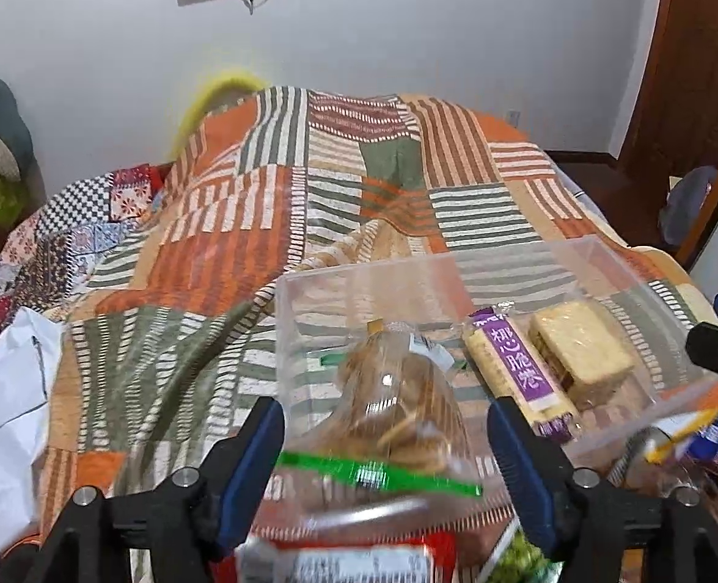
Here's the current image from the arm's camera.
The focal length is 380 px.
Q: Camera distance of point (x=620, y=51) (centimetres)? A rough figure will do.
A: I'd estimate 136 cm.
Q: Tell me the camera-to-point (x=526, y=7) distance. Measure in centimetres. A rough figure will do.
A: It's 117 cm away.
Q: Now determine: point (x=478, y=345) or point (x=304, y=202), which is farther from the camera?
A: My answer is point (x=304, y=202).
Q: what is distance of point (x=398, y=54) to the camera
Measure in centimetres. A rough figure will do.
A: Roughly 128 cm.
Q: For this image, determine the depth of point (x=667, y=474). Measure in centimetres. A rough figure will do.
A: The depth is 14 cm.
